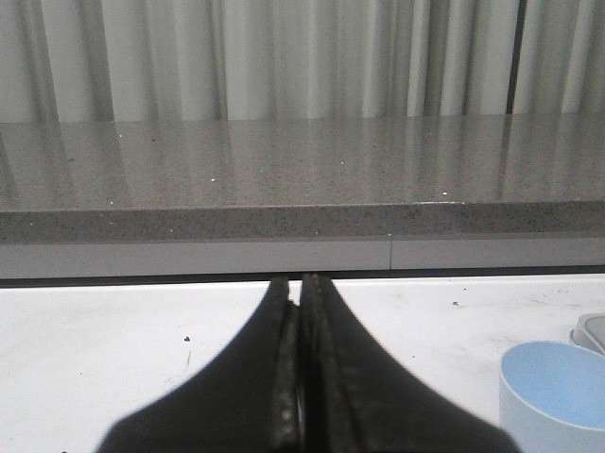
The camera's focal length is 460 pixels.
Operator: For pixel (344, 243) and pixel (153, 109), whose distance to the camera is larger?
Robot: pixel (153, 109)
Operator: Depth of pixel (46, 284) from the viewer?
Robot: 56.6 cm
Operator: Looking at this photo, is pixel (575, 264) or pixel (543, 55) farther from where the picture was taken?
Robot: pixel (543, 55)
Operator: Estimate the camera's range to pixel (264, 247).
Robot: 55.0 cm
